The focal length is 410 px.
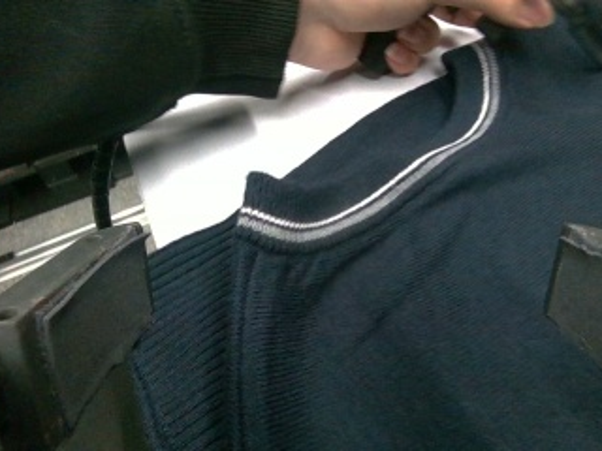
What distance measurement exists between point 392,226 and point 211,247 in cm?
7.6

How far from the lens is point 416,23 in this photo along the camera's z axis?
0.233 m

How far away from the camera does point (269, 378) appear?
131 millimetres

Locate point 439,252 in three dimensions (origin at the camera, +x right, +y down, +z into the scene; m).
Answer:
(0.055, 0.011, 0.160)

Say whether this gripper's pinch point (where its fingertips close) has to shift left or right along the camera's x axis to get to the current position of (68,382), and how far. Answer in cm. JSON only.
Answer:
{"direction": "left", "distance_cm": 4.8}

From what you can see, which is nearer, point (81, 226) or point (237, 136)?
point (237, 136)

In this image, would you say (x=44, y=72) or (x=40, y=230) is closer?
(x=44, y=72)

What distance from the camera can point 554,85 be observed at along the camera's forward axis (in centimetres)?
22.6

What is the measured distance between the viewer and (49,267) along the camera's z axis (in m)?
0.072

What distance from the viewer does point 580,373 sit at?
0.124 m

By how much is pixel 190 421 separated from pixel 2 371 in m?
0.086

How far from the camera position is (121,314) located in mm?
79

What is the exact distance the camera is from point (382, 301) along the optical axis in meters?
0.148

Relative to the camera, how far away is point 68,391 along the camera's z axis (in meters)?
0.064

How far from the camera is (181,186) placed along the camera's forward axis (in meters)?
0.226

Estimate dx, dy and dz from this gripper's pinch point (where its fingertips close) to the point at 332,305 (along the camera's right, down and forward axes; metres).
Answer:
(-0.001, 0.023, 0.036)

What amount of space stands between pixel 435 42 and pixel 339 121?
0.075m

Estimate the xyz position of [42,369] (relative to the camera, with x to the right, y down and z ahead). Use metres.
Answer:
(-0.037, 0.021, 0.059)

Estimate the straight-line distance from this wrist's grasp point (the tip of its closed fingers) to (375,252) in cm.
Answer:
5.4

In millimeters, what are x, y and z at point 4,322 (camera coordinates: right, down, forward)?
(-40, 13, 56)

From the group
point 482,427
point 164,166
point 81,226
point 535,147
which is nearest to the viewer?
point 482,427

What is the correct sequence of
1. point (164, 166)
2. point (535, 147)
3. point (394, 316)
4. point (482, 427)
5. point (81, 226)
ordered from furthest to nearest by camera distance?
point (81, 226)
point (164, 166)
point (535, 147)
point (394, 316)
point (482, 427)

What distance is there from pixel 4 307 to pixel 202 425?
0.290 feet

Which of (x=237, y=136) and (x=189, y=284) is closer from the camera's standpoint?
(x=189, y=284)

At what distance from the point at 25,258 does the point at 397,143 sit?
1186 millimetres

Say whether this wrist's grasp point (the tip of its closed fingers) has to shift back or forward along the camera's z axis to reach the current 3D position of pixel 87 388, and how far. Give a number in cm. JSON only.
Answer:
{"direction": "back", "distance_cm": 4.3}

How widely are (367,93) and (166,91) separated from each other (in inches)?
4.87
